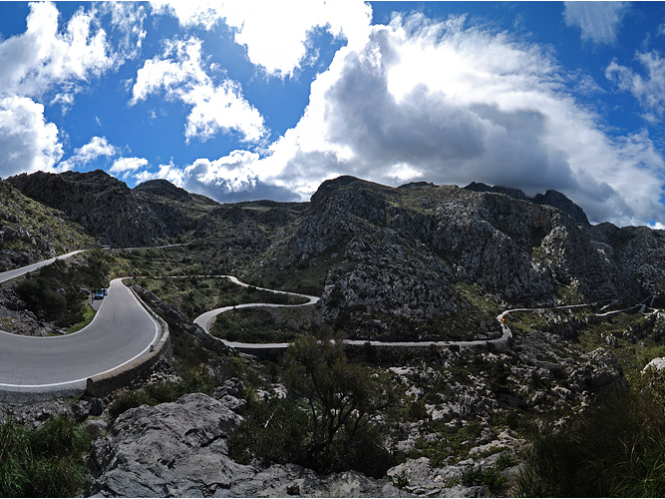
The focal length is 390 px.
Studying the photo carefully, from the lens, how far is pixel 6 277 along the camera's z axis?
27.8m

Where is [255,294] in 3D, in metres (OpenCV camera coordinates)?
(-13.27, 7.61, 63.75)

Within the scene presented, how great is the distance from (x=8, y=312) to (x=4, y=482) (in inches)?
683

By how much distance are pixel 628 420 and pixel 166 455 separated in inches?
402

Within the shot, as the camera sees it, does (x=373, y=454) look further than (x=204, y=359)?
No

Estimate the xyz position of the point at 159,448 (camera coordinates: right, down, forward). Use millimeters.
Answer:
(-4800, 5441, 10147)

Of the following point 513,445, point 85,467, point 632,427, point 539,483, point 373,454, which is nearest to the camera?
point 632,427

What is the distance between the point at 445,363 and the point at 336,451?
35.4m

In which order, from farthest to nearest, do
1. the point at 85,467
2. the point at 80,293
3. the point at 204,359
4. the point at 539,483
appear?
the point at 80,293 > the point at 204,359 > the point at 85,467 > the point at 539,483

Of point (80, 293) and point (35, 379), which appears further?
point (80, 293)

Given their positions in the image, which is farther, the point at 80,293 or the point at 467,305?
the point at 467,305

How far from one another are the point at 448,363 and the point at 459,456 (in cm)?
2949

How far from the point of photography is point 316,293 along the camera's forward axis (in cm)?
6757

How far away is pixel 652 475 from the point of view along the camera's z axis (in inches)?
242

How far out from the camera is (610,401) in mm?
8975

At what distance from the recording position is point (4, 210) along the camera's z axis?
155 feet

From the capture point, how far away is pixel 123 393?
561 inches

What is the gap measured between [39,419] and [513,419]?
83.5ft

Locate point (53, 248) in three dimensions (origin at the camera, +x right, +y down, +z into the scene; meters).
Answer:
(-38.17, -0.15, 48.86)

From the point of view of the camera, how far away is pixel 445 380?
3876 cm

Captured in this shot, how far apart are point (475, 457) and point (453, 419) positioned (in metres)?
12.8

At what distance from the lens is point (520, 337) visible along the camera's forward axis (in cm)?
5896

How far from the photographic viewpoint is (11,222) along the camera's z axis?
4194 cm
